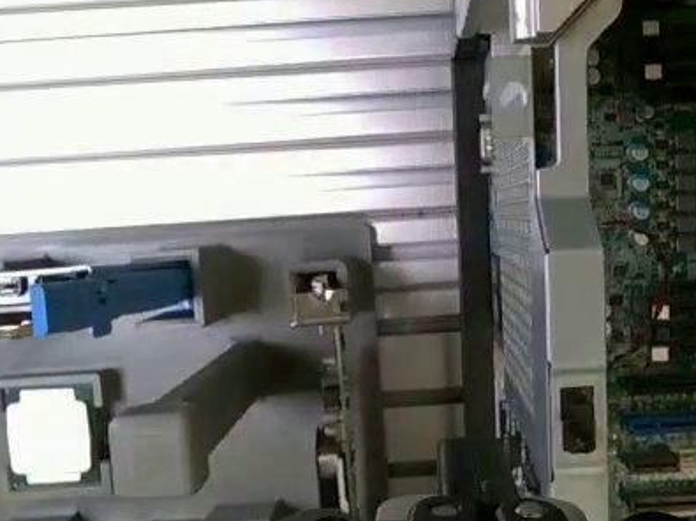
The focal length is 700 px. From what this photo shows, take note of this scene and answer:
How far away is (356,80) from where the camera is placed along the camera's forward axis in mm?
361

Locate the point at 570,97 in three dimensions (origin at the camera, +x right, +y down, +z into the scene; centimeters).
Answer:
(6.7, -5.0, 20.5)

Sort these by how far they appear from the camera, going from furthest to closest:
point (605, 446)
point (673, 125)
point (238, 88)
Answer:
1. point (238, 88)
2. point (673, 125)
3. point (605, 446)

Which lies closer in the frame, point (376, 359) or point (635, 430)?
point (635, 430)

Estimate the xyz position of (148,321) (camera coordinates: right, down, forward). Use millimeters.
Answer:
(-101, 31, 365)

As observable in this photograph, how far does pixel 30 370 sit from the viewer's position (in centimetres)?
38.0

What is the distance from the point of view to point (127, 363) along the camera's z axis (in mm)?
376

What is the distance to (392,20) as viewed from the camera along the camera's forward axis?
1.171 ft

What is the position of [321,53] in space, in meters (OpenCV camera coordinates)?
(-0.013, -0.107, 0.362)

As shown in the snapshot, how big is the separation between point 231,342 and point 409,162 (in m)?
0.132

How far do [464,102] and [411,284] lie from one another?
0.098m

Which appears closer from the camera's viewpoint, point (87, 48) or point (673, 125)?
point (673, 125)

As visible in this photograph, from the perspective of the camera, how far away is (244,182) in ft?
1.219

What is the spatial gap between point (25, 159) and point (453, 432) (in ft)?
0.884

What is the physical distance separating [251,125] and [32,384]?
6.83 inches

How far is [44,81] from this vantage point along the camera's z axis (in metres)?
0.377

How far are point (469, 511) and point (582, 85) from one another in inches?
5.63

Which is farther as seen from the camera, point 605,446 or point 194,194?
point 194,194

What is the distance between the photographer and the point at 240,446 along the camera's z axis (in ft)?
1.225

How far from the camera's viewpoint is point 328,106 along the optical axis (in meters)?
0.364

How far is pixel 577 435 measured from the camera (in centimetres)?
19.6

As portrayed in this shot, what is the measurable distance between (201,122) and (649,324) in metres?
0.252

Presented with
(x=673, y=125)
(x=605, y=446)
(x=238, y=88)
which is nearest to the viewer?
(x=605, y=446)
